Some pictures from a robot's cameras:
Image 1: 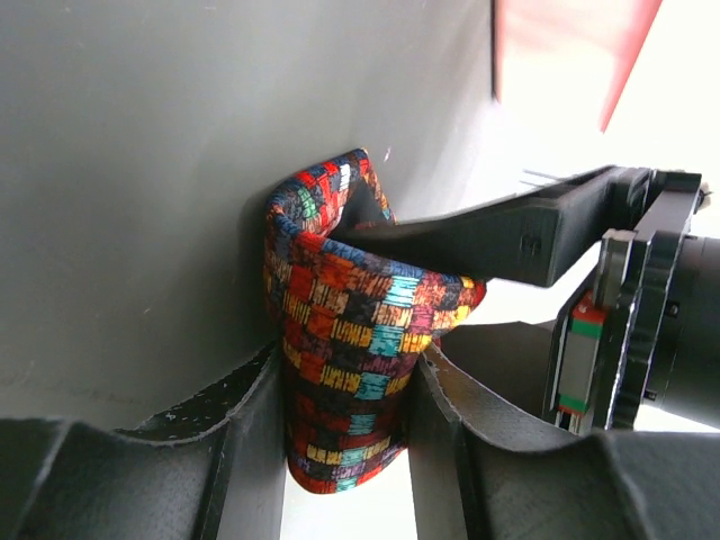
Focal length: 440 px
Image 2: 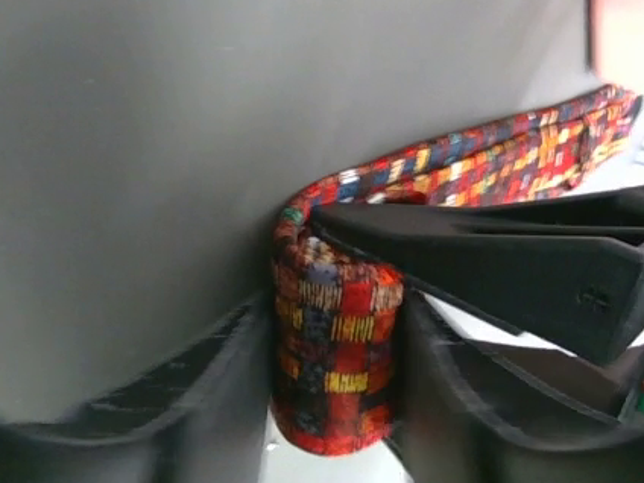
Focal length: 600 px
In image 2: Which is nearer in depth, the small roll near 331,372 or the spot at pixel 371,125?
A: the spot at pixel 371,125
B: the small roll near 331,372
B
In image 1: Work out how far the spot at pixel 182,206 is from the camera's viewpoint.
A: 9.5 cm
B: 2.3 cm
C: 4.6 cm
A
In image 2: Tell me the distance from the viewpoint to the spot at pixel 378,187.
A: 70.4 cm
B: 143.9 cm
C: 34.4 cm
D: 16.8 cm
D
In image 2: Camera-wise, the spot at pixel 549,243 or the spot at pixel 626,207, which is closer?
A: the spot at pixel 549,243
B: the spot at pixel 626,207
A
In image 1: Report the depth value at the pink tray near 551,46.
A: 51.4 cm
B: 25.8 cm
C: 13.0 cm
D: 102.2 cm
B
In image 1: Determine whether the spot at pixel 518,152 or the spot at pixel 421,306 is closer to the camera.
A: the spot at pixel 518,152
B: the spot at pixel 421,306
B
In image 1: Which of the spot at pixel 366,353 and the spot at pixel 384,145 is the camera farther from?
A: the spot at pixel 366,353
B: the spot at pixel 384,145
B
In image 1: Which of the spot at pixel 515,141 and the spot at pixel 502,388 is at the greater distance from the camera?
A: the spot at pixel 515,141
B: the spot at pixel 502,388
A
